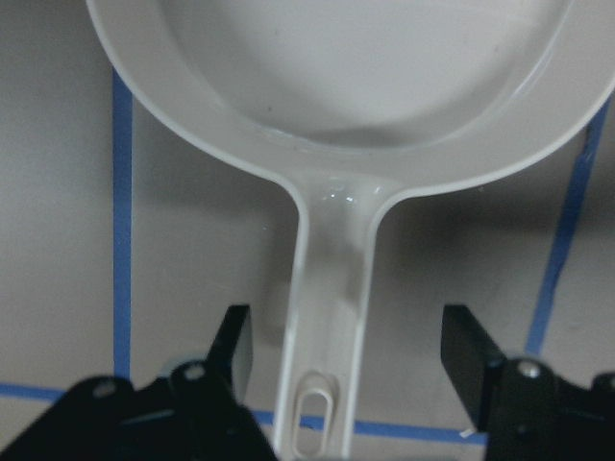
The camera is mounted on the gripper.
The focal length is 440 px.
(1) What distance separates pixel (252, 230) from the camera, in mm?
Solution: It's roughly 238 mm from the lens.
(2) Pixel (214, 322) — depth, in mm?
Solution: The camera is 247 mm from pixel (214, 322).
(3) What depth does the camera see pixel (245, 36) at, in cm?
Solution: 20.8 cm.
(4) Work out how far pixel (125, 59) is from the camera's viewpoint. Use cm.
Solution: That's 16.9 cm.
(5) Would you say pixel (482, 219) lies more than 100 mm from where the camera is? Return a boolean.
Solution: true
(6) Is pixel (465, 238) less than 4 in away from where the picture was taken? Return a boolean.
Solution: false
